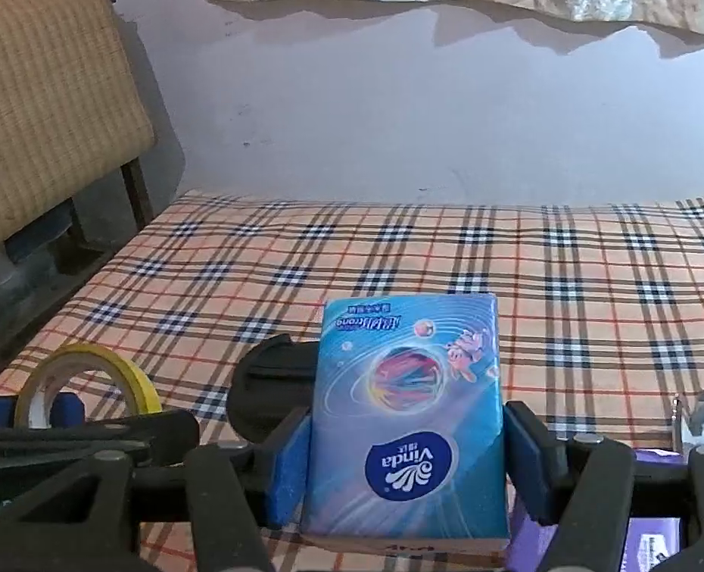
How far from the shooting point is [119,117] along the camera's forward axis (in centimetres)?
101.6

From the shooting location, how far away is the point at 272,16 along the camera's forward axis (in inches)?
41.10

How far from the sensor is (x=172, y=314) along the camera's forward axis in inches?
22.63

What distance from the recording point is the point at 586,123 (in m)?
0.968

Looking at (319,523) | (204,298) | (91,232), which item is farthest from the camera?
(91,232)

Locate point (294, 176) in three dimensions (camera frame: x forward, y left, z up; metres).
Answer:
(1.226, 0.128, 0.240)

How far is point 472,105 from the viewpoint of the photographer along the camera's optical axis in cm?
102.4

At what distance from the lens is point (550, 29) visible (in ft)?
2.943

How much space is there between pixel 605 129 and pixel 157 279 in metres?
0.826

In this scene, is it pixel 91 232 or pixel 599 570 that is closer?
pixel 599 570

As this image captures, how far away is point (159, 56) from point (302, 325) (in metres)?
0.934

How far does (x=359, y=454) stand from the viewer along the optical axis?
12.4cm

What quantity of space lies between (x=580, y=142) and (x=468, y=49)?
0.903ft

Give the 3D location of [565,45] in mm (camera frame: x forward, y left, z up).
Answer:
(904, -377, 438)

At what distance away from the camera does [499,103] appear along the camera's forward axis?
1.005 m

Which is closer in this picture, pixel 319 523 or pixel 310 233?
pixel 319 523

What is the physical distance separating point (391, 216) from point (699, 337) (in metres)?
0.392

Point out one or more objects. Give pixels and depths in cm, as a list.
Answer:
- blue Vinda tissue pack (406, 425): 12.6 cm
